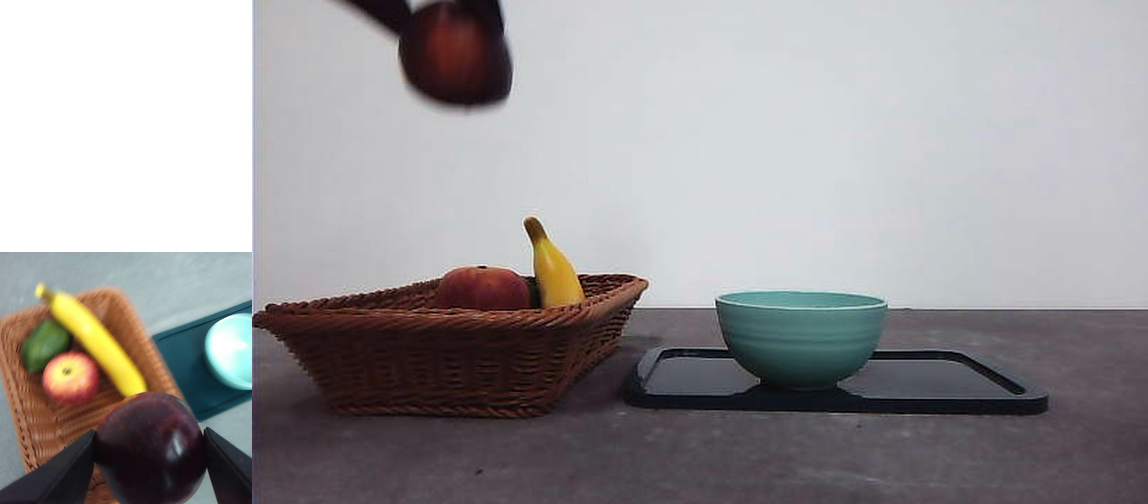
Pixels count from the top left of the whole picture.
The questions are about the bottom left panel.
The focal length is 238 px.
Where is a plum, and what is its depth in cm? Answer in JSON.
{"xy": [152, 448], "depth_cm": 10.0}
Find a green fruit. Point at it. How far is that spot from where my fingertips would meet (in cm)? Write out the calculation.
Where the fingertips would meet: pixel (153, 435), depth ~ 12.3 cm
Green fruit: pixel (45, 345), depth ~ 31.6 cm
Forward = object depth - fingertip depth = 31.6 - 12.3 = 19.3 cm
Right of the fingertips ~ -14.1 cm
Down from the fingertips ~ -7.3 cm
Straight-line distance = sqrt(forward**2 + right**2 + down**2) = sqrt(19.3**2 + (-14.1)**2 + (-7.3)**2) = 25.0 cm
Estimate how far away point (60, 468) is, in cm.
8.5
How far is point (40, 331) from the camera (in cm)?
32.3
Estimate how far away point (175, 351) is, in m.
0.397
